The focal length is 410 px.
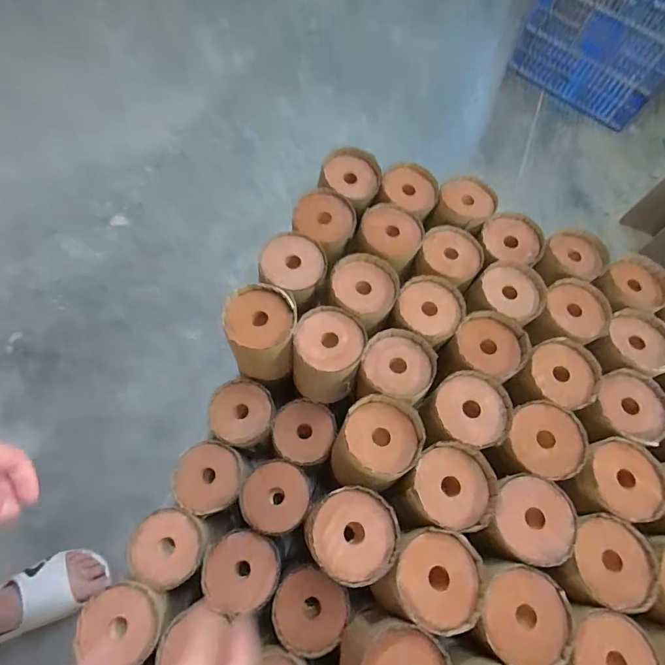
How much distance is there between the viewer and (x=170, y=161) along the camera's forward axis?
110.8 centimetres

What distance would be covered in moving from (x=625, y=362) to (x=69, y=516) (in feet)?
3.069

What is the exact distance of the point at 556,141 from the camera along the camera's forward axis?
127.0 centimetres

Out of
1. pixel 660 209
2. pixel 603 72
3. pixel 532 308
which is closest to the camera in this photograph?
pixel 532 308

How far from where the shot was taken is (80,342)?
88.7 centimetres

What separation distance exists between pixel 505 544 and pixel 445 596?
77 millimetres

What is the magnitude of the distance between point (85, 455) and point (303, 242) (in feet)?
2.016

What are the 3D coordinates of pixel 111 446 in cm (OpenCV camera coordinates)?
(-42.9, 22.1, 78.9)

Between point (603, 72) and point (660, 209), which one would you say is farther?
point (603, 72)

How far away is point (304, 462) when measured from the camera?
0.518 m

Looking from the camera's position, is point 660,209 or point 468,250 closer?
point 468,250

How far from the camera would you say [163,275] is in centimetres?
99.7

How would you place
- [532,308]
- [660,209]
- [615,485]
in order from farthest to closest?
[660,209]
[532,308]
[615,485]

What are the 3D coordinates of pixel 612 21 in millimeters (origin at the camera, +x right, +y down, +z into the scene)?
(789, -878, 1147)

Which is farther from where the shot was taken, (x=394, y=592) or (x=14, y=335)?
(x=14, y=335)

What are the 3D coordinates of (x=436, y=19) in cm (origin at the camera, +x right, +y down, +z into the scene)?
(35.1, -105.8, 137.7)

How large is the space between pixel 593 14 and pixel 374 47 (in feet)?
2.062

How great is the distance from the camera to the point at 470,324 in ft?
1.633

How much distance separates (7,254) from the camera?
40.25 inches

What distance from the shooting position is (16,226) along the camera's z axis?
1094 millimetres

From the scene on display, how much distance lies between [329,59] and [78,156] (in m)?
0.847

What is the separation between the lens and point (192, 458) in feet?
1.655

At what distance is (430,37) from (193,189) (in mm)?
950
